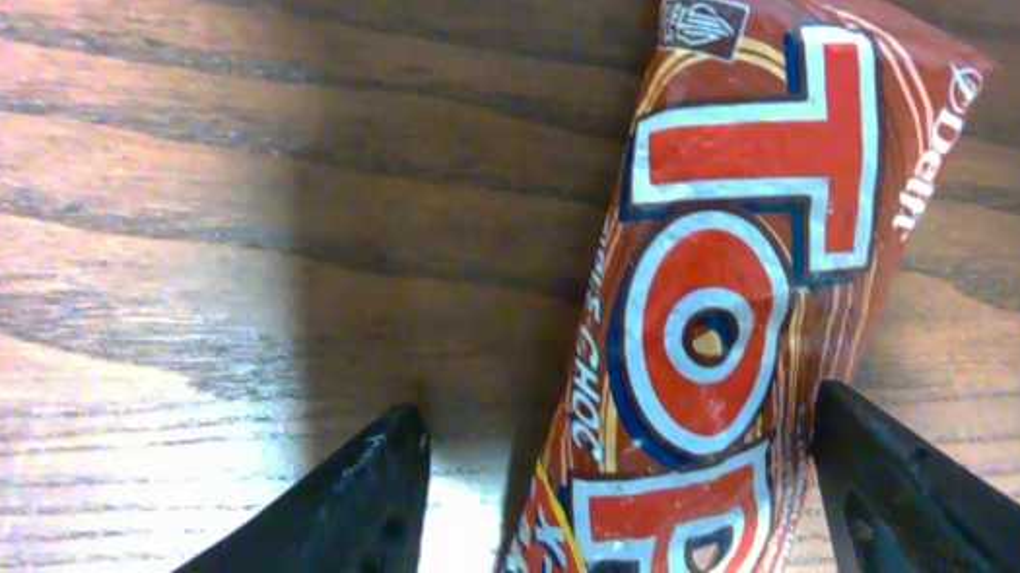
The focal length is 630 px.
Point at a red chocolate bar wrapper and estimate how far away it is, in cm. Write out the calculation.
Location: (809, 94)
Edges: (600, 237), (875, 308)
Size in the image = √((875 − 600)² + (308 − 237)²) = 284 px
Physical size ≈ 4.1 cm
Distance = focal length × physical size ÷ size in the image = 630 × 4.1 ÷ 284 = 9.1 cm
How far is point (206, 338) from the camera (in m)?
0.092
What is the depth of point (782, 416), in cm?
8.5
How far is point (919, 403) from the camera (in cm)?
11.1
